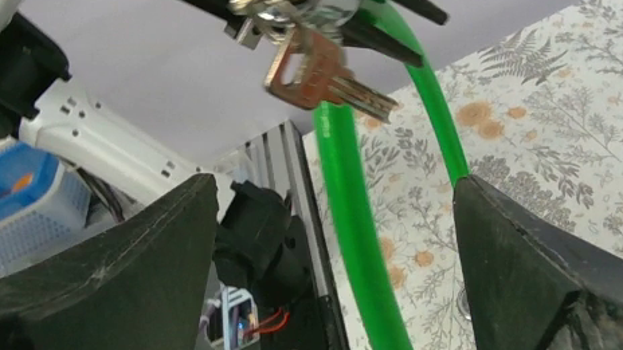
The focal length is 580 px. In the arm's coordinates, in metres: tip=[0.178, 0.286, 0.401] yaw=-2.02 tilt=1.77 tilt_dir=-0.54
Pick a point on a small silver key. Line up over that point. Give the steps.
Small silver key: pixel (322, 82)
Going straight down, the gripper lands at: (372, 242)
Offset right in the image ≈ 0.005 m, ignoring height (the point only appears left of the landing spot because of the viewpoint)
Offset up in the image ≈ 0.020 m
Image right, in the arm's axes = (cos(yaw), sin(yaw)) = (cos(-2.02), sin(-2.02)) = (-0.434, -0.901)
Image up, in the arm's axes = (-sin(yaw), cos(yaw)) = (0.901, -0.434)
Move = offset right · image right + offset up · image up = 0.005 · (-0.434, -0.901) + 0.020 · (0.901, -0.434) = (0.016, -0.013) m
New position = tip + move = (0.178, 0.286) + (0.016, -0.013) = (0.194, 0.273) m
Distance to move = √(0.016² + (-0.013)²) = 0.021 m
Lined up before moving (within 0.02 m)? 0.021 ≥ 0.02, so no
